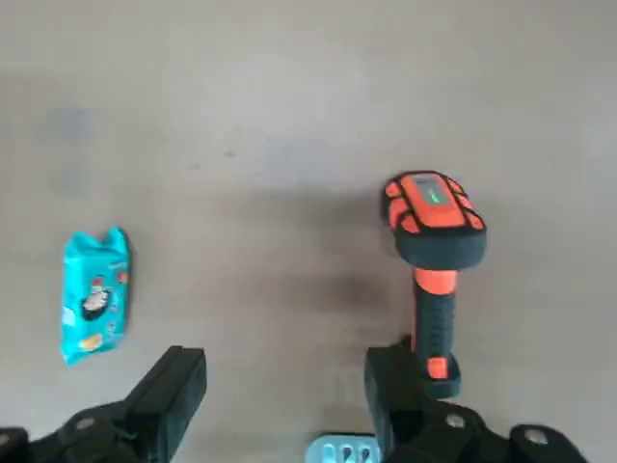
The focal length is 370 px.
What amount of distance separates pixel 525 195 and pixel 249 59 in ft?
0.941

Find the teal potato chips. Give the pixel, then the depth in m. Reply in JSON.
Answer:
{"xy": [94, 294], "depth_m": 0.342}

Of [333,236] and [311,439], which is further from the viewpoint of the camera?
[311,439]

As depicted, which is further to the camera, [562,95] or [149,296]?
[149,296]

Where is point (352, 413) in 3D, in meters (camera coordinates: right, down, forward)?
(0.045, 0.196, 0.409)

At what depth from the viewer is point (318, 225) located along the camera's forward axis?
36.3 cm

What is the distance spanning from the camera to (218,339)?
0.393m

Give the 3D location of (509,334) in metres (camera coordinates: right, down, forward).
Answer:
(0.206, 0.103, 0.385)

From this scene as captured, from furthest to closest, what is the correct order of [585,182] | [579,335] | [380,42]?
[579,335], [585,182], [380,42]

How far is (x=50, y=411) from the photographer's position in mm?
417

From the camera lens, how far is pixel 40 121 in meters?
0.348

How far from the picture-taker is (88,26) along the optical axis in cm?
32.9

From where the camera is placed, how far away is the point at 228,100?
34.1 centimetres

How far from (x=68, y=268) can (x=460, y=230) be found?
33.2 cm

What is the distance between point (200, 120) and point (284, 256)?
15.1 centimetres

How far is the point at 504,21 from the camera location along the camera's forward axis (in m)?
0.321

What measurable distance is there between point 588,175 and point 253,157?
0.316 metres

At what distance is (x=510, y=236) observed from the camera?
362 millimetres
